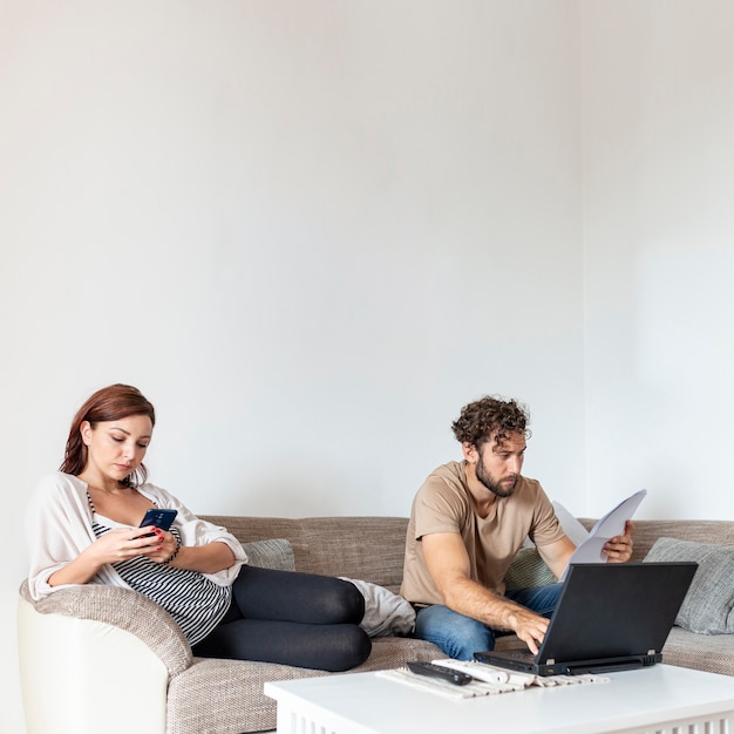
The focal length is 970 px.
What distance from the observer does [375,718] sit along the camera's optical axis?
157 cm

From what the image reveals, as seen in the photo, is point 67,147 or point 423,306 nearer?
point 67,147

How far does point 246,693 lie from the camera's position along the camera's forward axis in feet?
7.25

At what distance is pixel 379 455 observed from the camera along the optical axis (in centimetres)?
373

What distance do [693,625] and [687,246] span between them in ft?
5.27

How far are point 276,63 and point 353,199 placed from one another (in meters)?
0.58

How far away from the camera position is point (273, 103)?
11.8 feet

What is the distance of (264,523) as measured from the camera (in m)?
3.14

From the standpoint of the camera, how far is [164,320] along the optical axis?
3.29 m

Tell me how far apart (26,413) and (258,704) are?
1.30 metres

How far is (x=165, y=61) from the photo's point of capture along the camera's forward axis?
3375 millimetres

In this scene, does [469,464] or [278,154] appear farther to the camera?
[278,154]

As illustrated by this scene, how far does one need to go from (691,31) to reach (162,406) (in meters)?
2.59

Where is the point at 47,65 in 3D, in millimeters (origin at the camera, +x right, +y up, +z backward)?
(-1042, 984, -3146)

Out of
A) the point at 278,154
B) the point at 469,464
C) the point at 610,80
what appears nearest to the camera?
the point at 469,464

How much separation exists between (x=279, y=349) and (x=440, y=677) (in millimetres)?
1853

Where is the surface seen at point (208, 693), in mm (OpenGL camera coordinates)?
(-357, -734, -2170)

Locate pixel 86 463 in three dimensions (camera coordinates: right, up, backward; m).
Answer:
(-0.76, -0.26, -2.60)

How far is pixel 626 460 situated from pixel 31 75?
8.98 ft

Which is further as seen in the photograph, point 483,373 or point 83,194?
point 483,373

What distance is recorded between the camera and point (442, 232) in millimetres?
3988

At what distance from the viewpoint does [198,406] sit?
10.9 feet

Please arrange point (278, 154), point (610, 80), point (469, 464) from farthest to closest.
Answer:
point (610, 80) > point (278, 154) > point (469, 464)
